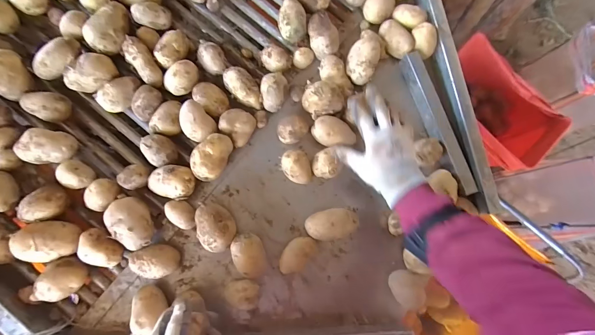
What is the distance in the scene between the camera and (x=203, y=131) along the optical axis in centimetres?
52.0

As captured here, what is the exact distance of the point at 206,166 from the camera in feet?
1.64

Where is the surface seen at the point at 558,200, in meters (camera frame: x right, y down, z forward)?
(0.969, 0.124, 1.113)

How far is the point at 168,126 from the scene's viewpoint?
0.53 m

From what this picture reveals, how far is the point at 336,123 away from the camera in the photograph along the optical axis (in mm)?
551

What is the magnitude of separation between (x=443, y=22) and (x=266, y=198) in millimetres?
493

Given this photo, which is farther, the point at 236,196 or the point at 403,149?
the point at 236,196

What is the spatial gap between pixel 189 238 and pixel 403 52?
1.768 ft

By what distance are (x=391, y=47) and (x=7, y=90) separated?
27.51 inches

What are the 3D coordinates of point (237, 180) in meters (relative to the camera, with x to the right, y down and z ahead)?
(-0.112, 0.024, 0.564)

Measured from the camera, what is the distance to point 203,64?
0.56 meters

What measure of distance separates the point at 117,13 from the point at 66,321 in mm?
545

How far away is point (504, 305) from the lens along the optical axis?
0.975 ft

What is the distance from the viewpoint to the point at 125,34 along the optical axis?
55.3 centimetres

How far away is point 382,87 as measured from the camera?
2.120ft

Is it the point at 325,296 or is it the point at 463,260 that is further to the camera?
the point at 325,296

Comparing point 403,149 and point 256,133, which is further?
point 256,133

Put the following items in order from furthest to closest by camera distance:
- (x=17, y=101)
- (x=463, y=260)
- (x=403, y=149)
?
(x=17, y=101) → (x=403, y=149) → (x=463, y=260)

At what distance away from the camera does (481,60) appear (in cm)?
80.4

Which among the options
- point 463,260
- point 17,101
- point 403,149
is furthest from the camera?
point 17,101

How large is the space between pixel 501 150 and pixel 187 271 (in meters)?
0.77

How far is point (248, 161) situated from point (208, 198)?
0.10 metres

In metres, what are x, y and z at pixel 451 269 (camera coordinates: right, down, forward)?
(0.184, 0.121, 0.358)
